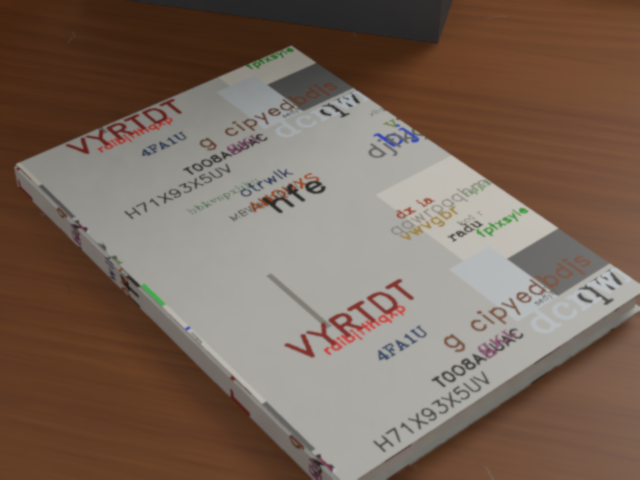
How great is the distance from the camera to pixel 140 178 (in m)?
0.492

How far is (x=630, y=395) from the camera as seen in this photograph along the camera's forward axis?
1.385 ft

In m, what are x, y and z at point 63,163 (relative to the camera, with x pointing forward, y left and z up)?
(0.499, 0.101, 0.030)

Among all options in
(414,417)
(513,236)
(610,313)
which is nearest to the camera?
(414,417)

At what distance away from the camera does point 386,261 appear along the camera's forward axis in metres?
0.456

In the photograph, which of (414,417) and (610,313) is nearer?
(414,417)

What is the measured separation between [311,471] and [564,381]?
9.5 centimetres

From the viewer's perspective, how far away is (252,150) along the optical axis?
0.506 meters

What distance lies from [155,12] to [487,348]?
0.270 m

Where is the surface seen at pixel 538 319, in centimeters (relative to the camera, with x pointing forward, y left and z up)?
(43.4, -7.5, -2.7)

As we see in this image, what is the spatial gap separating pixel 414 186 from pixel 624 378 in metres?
0.113

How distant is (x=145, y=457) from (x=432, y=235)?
0.449 ft

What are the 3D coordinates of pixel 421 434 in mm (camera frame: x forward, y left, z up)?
(395, -32, -61)

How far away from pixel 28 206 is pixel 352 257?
13.3cm

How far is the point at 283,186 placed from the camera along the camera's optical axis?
1.603 feet

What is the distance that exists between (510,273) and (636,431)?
74 millimetres

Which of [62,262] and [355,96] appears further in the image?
[355,96]

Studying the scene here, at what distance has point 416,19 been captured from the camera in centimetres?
58.0

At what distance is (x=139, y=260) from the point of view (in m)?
0.456

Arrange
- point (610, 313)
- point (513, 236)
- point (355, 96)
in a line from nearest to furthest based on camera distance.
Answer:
point (610, 313), point (513, 236), point (355, 96)

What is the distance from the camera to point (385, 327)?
1.413ft

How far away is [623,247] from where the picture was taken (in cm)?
47.9
